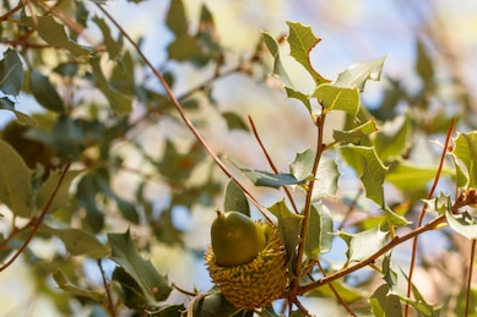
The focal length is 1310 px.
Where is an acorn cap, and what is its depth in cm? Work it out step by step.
Location: (253, 274)
Endpoints: (220, 290), (286, 257)
Size in the image = sqrt((286 - 220)^2 + (290 - 257)^2) = 74 px
Physical size: about 2.2 cm
Distance = focal length * physical size / size in the image = 1310 * 2.2 / 74 = 38.9 cm
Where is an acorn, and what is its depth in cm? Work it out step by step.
Location: (247, 260)
Endpoints: (218, 211), (266, 304)
Size in the image = sqrt((266 - 218)^2 + (304 - 211)^2) = 105 px
Physical size: about 3.1 cm
Distance = focal length * physical size / size in the image = 1310 * 3.1 / 105 = 38.7 cm
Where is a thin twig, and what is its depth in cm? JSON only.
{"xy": [413, 240], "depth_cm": 41.9}
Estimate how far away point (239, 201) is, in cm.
41.5
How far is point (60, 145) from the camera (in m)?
0.562
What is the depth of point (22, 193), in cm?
47.3
